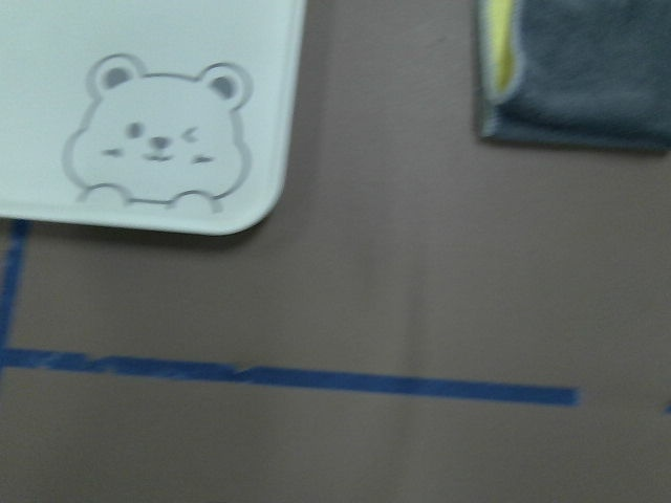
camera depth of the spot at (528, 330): 27.6cm
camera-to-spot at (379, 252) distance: 27.6cm
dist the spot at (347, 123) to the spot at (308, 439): 18.0cm
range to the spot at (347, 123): 28.8cm
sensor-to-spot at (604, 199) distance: 29.0cm
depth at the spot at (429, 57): 29.8cm
